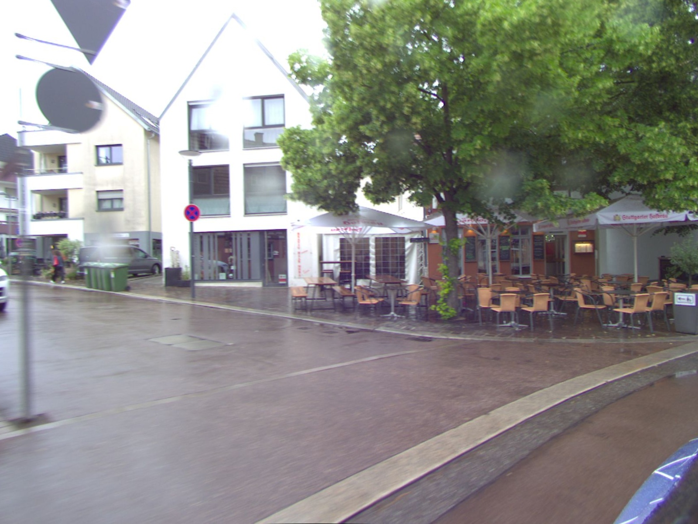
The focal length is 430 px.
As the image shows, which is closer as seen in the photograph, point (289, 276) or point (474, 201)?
point (474, 201)

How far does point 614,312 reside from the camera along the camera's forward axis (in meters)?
10.7

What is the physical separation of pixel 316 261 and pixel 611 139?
11587mm

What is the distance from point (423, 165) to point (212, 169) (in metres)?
13.7

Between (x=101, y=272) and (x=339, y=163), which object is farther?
(x=101, y=272)

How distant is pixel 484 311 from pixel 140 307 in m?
9.35

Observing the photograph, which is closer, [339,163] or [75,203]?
[339,163]

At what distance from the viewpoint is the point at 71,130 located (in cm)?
384

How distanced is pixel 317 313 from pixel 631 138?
763cm

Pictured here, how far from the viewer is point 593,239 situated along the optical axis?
17385 millimetres

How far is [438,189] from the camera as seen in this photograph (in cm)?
1095

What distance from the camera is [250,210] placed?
18.6 m

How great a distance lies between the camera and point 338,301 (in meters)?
13.1

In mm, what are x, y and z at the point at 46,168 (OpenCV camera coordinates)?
(-19715, -5833, 26879)

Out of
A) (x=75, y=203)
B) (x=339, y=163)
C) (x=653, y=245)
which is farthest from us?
(x=75, y=203)

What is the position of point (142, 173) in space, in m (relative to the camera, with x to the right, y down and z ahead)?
(-12.96, -5.35, 26.36)

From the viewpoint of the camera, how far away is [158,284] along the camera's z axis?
18240mm

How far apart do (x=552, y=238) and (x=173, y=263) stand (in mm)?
17053

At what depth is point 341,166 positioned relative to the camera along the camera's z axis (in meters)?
10.7

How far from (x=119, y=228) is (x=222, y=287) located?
1254 cm

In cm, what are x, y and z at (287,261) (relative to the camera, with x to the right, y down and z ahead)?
(-266, -2, 1834)

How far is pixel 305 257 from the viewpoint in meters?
18.2

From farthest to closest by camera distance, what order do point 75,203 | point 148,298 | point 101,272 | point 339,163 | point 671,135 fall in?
point 75,203 → point 101,272 → point 148,298 → point 339,163 → point 671,135
